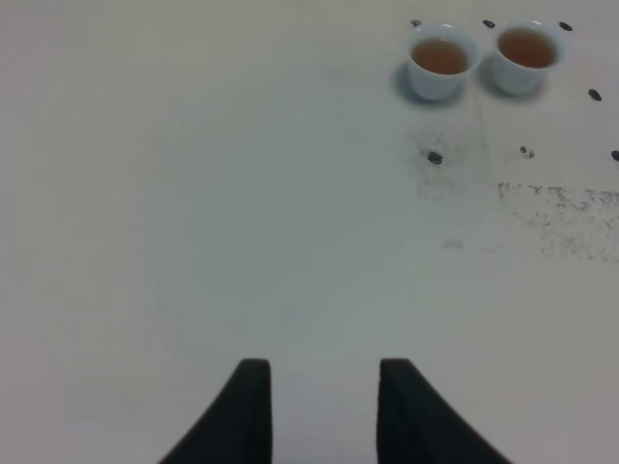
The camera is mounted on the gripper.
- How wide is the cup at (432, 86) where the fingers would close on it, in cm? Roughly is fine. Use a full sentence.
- The width of the cup at (432, 86) is 5 cm.
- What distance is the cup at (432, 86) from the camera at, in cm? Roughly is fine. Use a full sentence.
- Along the camera's viewing axis, the cup at (432, 86) is 45 cm out.
